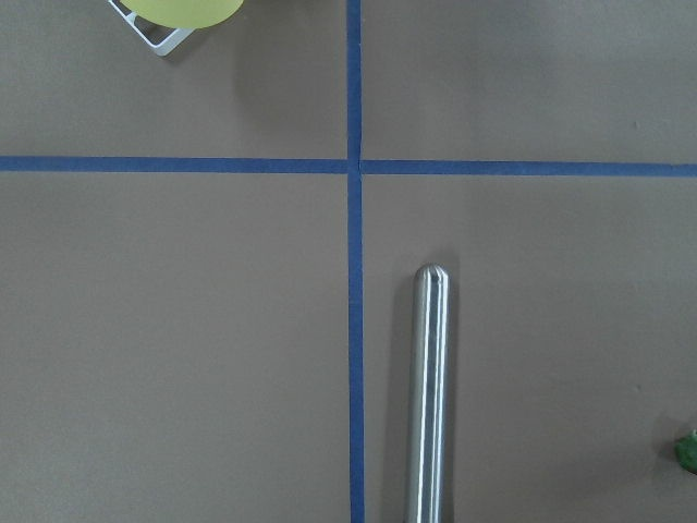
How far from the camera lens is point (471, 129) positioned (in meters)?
0.353

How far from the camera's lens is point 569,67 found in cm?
36.0

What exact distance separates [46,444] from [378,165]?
28.6cm

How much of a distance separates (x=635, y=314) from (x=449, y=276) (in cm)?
14.0

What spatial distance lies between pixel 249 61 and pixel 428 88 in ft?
0.402

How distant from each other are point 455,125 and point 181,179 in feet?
0.624

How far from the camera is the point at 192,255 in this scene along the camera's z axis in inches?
13.24

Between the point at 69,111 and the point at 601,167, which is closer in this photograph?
the point at 69,111

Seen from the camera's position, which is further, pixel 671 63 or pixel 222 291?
pixel 671 63

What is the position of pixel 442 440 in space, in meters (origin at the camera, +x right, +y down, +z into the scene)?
(0.064, 0.120, 0.346)

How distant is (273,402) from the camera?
13.45 inches

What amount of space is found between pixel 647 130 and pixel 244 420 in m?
0.351

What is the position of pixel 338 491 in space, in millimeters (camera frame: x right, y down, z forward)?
(-7, 155, 346)

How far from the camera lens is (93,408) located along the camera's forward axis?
0.331m

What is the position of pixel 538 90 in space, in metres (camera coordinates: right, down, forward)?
(0.134, -0.123, 0.358)

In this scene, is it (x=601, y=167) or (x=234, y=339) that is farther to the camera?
(x=601, y=167)

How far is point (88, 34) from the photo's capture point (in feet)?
1.081

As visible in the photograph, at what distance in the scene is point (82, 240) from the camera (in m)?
0.330

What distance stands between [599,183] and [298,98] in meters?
0.221

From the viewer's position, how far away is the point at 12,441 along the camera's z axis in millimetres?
326

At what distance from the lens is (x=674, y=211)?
1.207 feet
